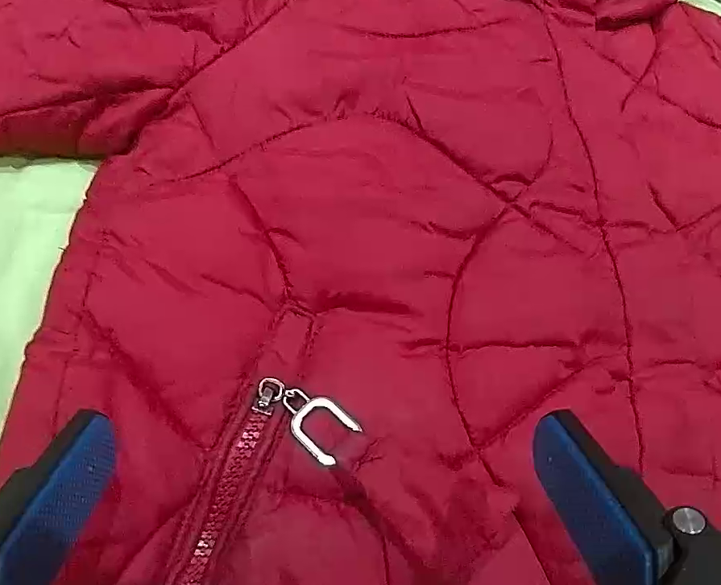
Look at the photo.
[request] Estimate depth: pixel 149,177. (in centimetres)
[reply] 19.2 cm
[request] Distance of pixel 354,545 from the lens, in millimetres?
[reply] 142 mm
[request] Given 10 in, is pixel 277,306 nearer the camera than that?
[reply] yep
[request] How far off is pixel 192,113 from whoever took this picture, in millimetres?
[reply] 210 mm
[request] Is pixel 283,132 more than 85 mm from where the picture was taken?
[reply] yep
